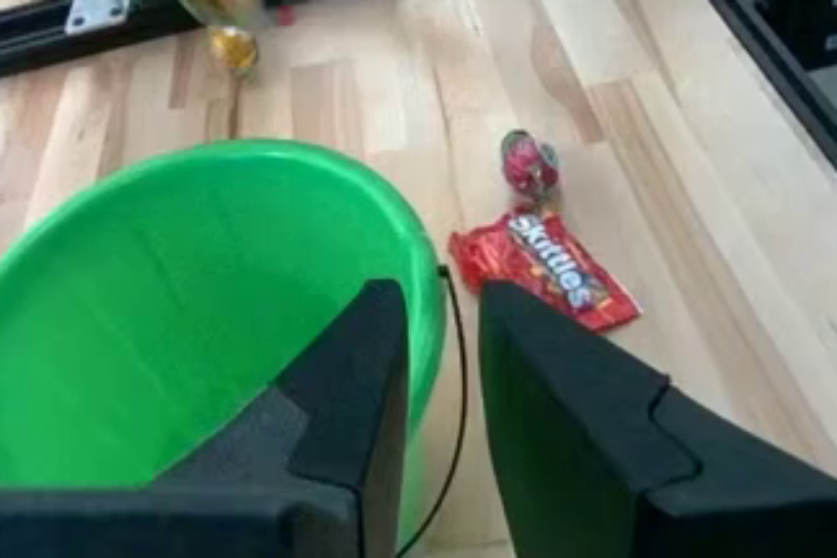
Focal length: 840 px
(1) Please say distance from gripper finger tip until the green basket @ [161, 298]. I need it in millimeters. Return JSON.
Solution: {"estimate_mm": 252}
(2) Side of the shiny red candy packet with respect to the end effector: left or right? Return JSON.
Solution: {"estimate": "right"}
